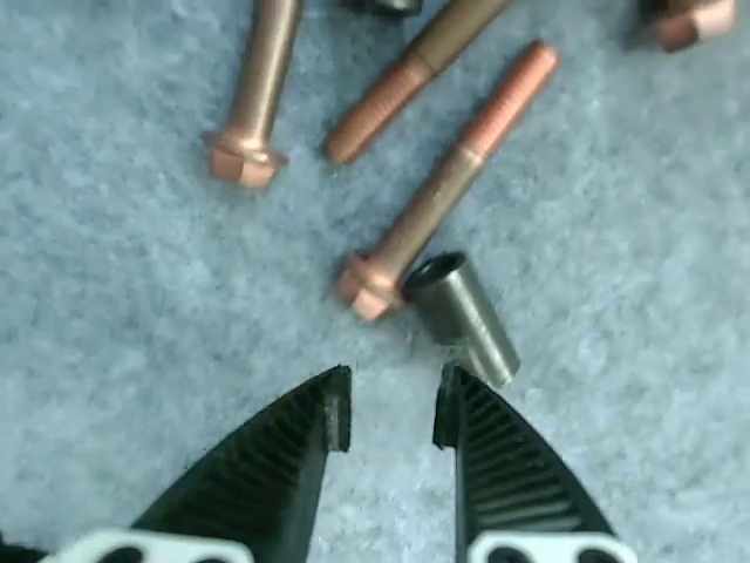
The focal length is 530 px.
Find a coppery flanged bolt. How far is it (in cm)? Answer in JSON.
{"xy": [370, 280], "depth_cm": 12.9}
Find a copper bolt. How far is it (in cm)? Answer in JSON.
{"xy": [462, 20], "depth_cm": 11.4}
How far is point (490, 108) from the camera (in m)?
0.122
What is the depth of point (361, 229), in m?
0.136
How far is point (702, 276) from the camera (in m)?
0.143
